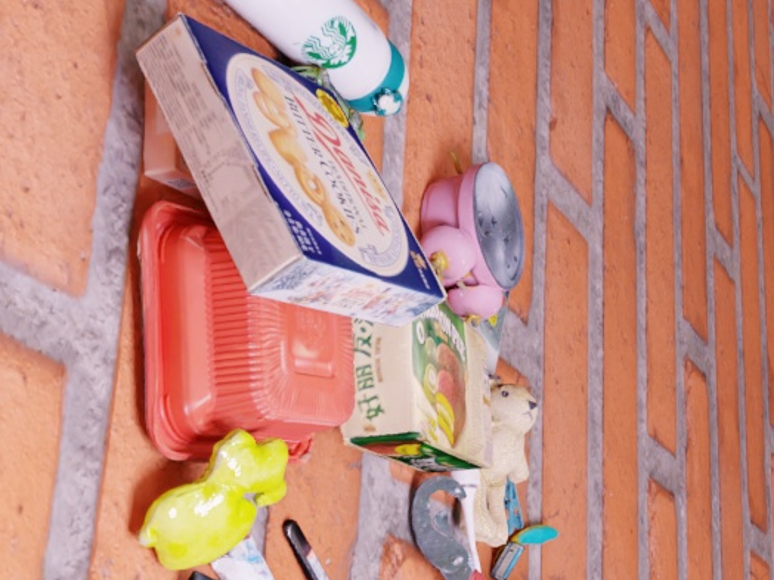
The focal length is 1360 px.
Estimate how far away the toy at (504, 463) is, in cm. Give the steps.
Opposite edges: (517, 384), (492, 549)
Real size ≈ 15.0 cm
Apparent size = sqrt((517 - 492)^2 + (549 - 384)^2) = 167 px
Distance = focal length * real size / apparent size = 1360 * 15.0 / 167 = 122.2 cm
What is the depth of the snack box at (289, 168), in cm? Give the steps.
Opposite edges: (190, 17), (361, 319)
Real size ≈ 21.9 cm
Apparent size = sqrt((361 - 190)^2 + (319 - 17)^2) = 347 px
Distance = focal length * real size / apparent size = 1360 * 21.9 / 347 = 85.8 cm
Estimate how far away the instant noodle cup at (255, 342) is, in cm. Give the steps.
Opposite edges: (174, 202), (174, 461)
Real size ≈ 17.0 cm
Apparent size = 461 - 202 = 259 px
Distance = focal length * real size / apparent size = 1360 * 17.0 / 259 = 89.3 cm
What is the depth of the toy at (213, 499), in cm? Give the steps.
Opposite edges: (156, 558), (283, 441)
Real size ≈ 10.6 cm
Apparent size = sqrt((283 - 156)^2 + (558 - 441)^2) = 173 px
Distance = focal length * real size / apparent size = 1360 * 10.6 / 173 = 83.3 cm
